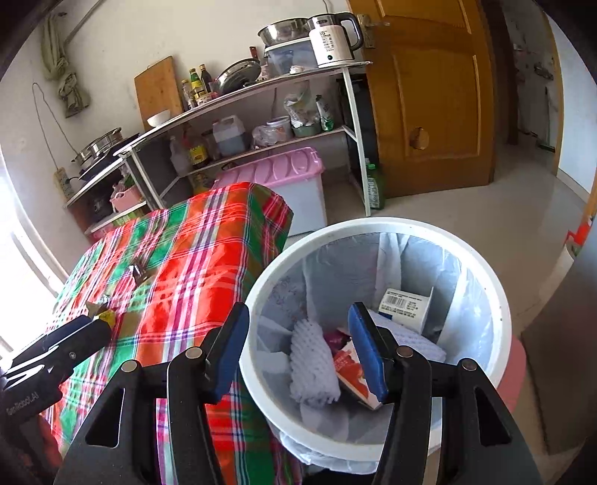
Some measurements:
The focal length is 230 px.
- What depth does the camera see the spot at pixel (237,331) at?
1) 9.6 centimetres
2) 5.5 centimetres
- 1) 9.6 centimetres
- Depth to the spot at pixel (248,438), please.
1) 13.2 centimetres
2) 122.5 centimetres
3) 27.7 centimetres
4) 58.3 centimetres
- 1) 13.2 centimetres
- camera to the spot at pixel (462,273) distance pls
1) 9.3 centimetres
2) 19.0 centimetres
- 2) 19.0 centimetres
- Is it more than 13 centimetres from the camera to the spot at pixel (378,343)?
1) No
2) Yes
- 1) No
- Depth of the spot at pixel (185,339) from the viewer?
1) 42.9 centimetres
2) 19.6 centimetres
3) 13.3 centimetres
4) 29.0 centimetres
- 2) 19.6 centimetres
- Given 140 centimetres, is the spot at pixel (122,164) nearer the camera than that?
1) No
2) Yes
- 2) Yes
